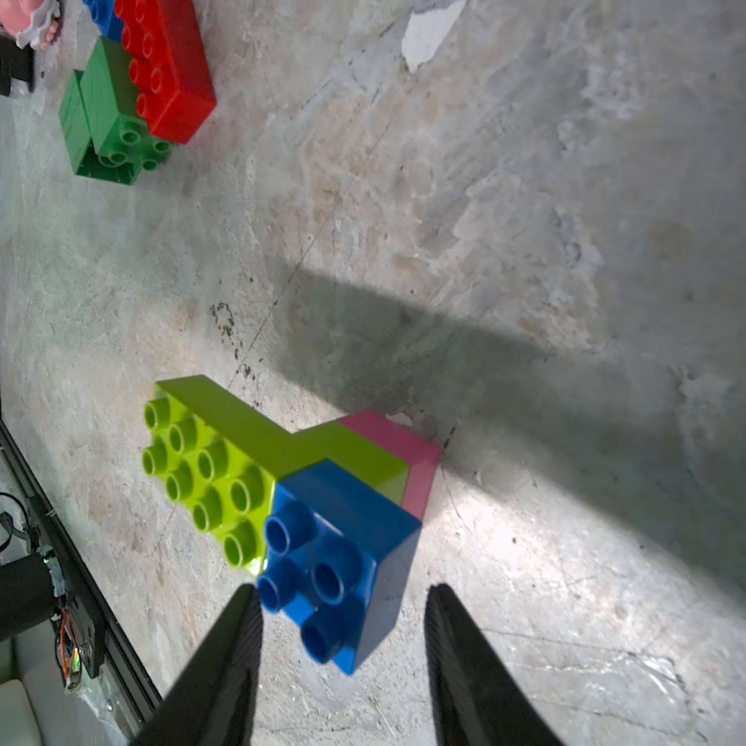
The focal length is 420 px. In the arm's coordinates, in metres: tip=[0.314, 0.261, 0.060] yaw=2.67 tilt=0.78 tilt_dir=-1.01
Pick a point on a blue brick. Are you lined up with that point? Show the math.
Blue brick: at (340, 537)
Going straight down, the gripper lands at: (335, 608)
Gap right in the picture ~ 0.006 m
Gap up in the picture ~ 0.020 m
Picture right, in the arm's axes = (cos(yaw), sin(yaw)) = (cos(2.67), sin(2.67)) = (-0.891, 0.454)
Picture up, in the arm's axes = (-sin(yaw), cos(yaw)) = (-0.454, -0.891)
Move = gap right * picture right + gap up * picture up = 0.006 * (-0.891, 0.454) + 0.020 * (-0.454, -0.891) = (-0.014, -0.015) m
Target = tip + move = (0.314, 0.261) + (-0.014, -0.015) = (0.300, 0.246) m
Length of the move = sqrt((-0.014)**2 + (-0.015)**2) = 0.021 m
Lined up (within 0.02 m)? 0.021 >= 0.02, so no
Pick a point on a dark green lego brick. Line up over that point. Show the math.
Dark green lego brick: at (125, 143)
Going straight down, the gripper lands at: (335, 608)
Gap right in the picture ~ -0.161 m
Gap up in the picture ~ 0.142 m
Picture right, in the arm's axes = (cos(yaw), sin(yaw)) = (cos(2.67), sin(2.67)) = (-0.891, 0.454)
Picture up, in the arm's axes = (-sin(yaw), cos(yaw)) = (-0.454, -0.891)
Move = gap right * picture right + gap up * picture up = -0.161 * (-0.891, 0.454) + 0.142 * (-0.454, -0.891) = (0.079, -0.200) m
Target = tip + move = (0.314, 0.261) + (0.079, -0.200) = (0.393, 0.061) m
Length of the move = sqrt(0.079**2 + (-0.200)**2) = 0.215 m
Lined up already (within 0.02 m)? 0.215 >= 0.02, so no
